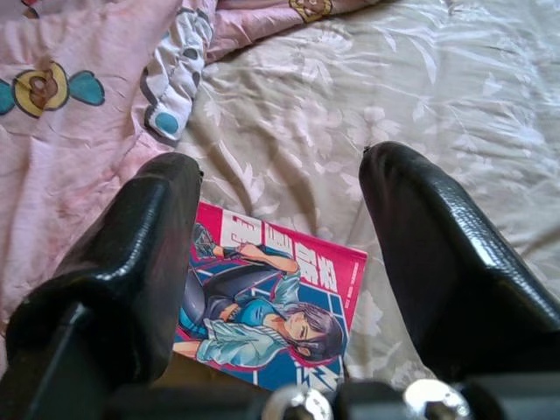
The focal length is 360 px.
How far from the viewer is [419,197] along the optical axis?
0.224 ft

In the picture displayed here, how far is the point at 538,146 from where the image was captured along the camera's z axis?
1.461 ft

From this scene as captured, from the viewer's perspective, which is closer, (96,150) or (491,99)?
(96,150)

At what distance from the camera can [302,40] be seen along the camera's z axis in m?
0.556

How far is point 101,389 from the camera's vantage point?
0.205ft

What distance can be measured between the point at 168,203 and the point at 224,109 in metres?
0.425

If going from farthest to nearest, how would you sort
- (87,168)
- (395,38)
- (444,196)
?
1. (395,38)
2. (87,168)
3. (444,196)

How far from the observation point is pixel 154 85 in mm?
440

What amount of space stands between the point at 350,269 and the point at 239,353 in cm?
13.3

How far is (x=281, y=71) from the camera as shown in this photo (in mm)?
513

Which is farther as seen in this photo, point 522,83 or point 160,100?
point 522,83

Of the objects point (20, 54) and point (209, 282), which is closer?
point (209, 282)

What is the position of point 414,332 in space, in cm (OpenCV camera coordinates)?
(3.1, 2.8, 7.6)

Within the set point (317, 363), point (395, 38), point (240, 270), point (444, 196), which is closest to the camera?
point (444, 196)

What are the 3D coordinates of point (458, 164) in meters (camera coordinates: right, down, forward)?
(0.229, -0.052, 0.428)

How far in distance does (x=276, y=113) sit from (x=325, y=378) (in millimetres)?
325

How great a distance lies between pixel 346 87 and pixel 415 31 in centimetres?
19.7

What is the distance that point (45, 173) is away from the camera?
15.11 inches

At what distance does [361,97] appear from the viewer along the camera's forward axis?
0.489 metres

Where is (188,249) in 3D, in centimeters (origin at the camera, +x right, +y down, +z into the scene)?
(-2.2, 1.1, 8.7)

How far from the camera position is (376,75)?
51.6cm

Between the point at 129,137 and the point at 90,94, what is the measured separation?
0.265ft

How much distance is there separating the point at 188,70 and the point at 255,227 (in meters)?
0.248
